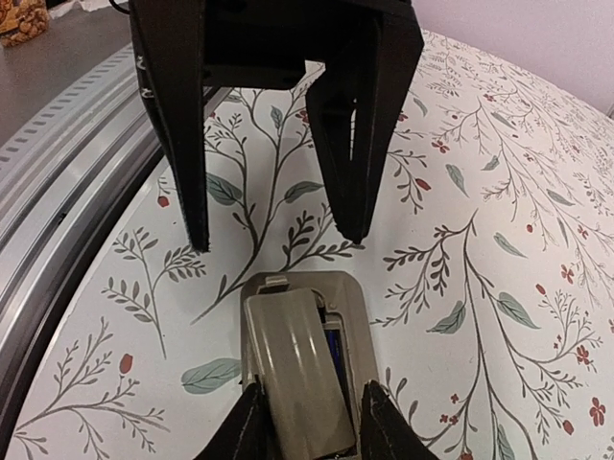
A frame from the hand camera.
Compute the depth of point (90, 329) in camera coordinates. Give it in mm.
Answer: 115 millimeters
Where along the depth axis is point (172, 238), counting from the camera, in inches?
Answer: 5.9 inches
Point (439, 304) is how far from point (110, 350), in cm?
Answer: 15.0 centimeters
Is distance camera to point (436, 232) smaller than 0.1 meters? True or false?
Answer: false
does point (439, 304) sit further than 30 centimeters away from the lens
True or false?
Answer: false
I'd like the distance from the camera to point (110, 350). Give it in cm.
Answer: 11.2 centimeters
